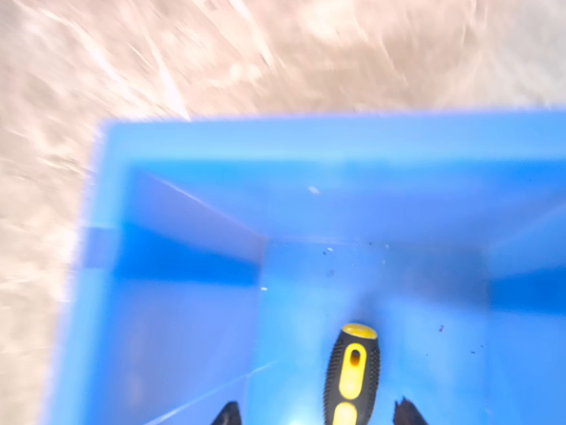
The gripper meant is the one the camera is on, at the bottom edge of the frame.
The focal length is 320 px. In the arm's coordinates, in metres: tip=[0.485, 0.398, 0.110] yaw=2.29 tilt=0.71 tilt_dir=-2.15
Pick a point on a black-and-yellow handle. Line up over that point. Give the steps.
Black-and-yellow handle: pixel (352, 373)
Going straight down, the gripper lands at: (344, 377)
Offset right in the picture ≈ 0.003 m
Offset up in the picture ≈ 0.002 m
Picture right, in the arm's axes = (cos(yaw), sin(yaw)) = (cos(2.29), sin(2.29)) = (-0.659, 0.752)
Picture up, in the arm's axes = (-sin(yaw), cos(yaw)) = (-0.752, -0.659)
Move = offset right · picture right + offset up · picture up = 0.003 · (-0.659, 0.752) + 0.002 · (-0.752, -0.659) = (-0.003, 0.001) m
New position = tip + move = (0.485, 0.398) + (-0.003, 0.001) = (0.482, 0.399) m
Distance to move = √((-0.003)² + 0.001²) = 0.003 m
Already lined up (within 0.02 m)? 0.003 < 0.02, so yes
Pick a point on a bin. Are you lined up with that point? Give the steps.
Bin: pixel (302, 250)
Going straight down, the gripper lands at: (344, 377)
Offset right in the picture ≈ -0.028 m
Offset up in the picture ≈ 0.063 m
Picture right, in the arm's axes = (cos(yaw), sin(yaw)) = (cos(2.29), sin(2.29)) = (-0.659, 0.752)
Picture up, in the arm's axes = (-sin(yaw), cos(yaw)) = (-0.752, -0.659)
Move = offset right · picture right + offset up · picture up = -0.028 · (-0.659, 0.752) + 0.063 · (-0.752, -0.659) = (-0.029, -0.063) m
New position = tip + move = (0.485, 0.398) + (-0.029, -0.063) = (0.456, 0.335) m
Distance to move = √((-0.029)² + (-0.063)²) = 0.069 m
Lined up (within 0.02 m)? 0.069 ≥ 0.02, so no
